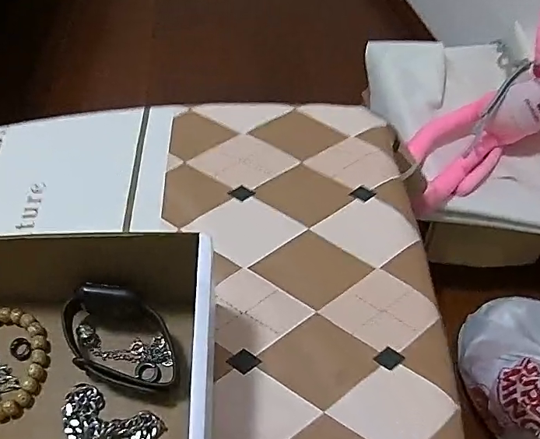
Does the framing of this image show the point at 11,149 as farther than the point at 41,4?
No

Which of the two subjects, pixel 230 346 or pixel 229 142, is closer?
pixel 230 346

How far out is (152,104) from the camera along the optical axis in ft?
3.500

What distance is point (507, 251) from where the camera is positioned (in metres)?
0.718

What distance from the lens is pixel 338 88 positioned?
3.731ft

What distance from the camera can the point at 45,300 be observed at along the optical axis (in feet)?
0.852

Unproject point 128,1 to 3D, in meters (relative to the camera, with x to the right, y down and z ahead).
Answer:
(-0.432, -0.716, 1.384)

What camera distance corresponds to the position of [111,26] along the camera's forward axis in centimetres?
128.5

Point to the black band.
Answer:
(120, 345)

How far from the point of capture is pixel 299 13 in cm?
135.3

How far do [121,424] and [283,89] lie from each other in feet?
3.256

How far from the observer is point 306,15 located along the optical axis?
4.414 ft

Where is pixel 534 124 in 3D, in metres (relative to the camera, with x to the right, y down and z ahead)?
(0.417, -0.171, 0.678)

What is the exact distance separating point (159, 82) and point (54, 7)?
0.653 m

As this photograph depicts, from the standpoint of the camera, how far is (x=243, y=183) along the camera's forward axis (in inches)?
13.04

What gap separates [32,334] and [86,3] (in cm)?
146.5

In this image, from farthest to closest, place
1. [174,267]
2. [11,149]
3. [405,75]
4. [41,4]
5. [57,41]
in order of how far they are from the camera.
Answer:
[41,4], [57,41], [405,75], [11,149], [174,267]

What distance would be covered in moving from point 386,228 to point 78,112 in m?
0.942

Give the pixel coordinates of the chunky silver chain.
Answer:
(109, 428)
